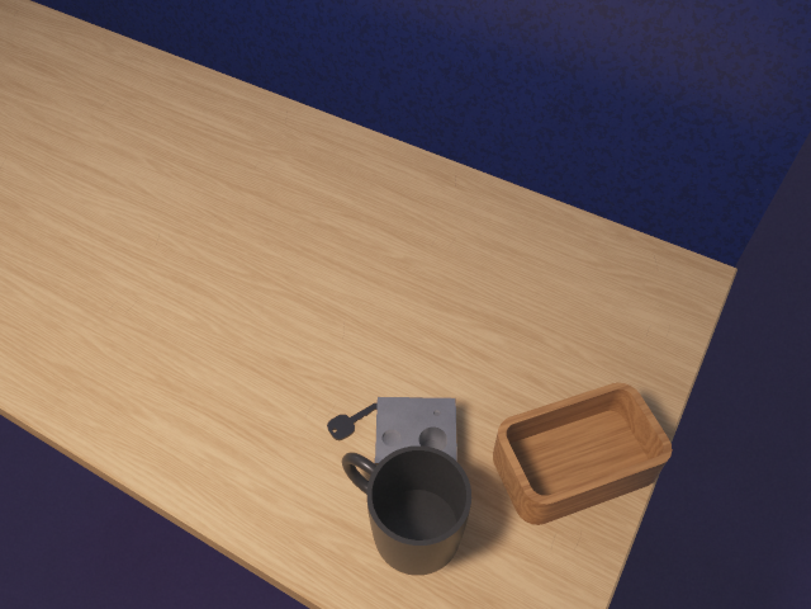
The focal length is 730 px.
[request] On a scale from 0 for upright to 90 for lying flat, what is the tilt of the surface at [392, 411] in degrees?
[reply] 90
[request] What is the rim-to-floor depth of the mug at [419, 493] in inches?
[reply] 3
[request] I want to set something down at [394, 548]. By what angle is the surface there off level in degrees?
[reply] 89
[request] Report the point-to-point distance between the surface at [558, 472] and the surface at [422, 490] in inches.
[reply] 5
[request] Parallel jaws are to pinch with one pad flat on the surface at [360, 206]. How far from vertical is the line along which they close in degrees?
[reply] 0
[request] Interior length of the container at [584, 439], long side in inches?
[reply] 5
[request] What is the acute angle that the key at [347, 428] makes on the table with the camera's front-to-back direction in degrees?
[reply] 55
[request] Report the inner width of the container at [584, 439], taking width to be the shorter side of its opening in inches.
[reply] 3
